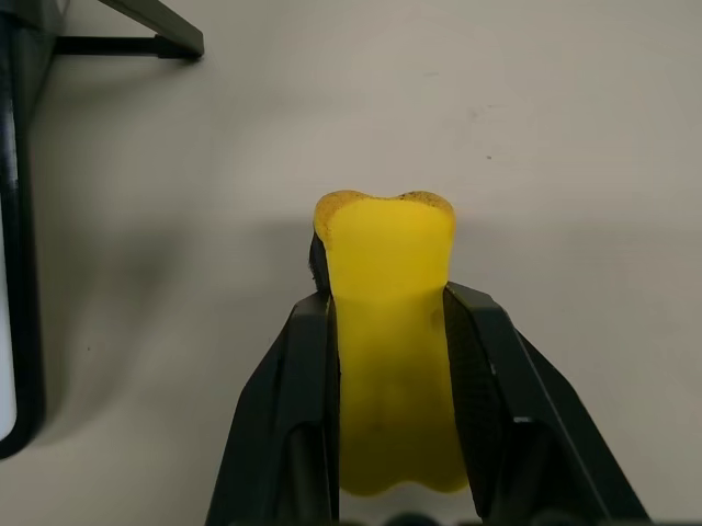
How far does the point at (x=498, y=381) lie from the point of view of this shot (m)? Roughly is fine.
0.07
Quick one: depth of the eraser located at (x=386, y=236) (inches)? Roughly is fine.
4
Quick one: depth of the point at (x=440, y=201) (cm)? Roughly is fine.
10
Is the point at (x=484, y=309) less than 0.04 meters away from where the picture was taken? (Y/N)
N
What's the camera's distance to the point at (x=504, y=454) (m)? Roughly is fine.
0.06
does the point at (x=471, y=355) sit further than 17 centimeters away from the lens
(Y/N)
N
